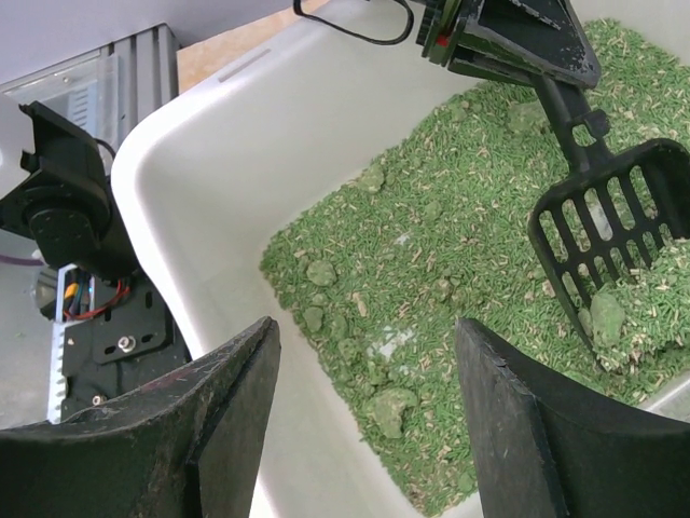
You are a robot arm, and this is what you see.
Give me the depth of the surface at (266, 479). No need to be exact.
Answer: It's 0.20 metres away.
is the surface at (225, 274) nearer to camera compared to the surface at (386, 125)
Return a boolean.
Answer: True
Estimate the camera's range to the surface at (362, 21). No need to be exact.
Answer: Somewhere near 0.29 metres.
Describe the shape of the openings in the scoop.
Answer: The openings are long, narrow slots with rounded ends.
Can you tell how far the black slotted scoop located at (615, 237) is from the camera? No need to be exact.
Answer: The depth is 0.27 metres.
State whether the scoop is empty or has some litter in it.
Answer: has some litter in it
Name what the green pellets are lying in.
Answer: a white plastic tub
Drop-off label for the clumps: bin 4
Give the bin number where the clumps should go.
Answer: bin 4
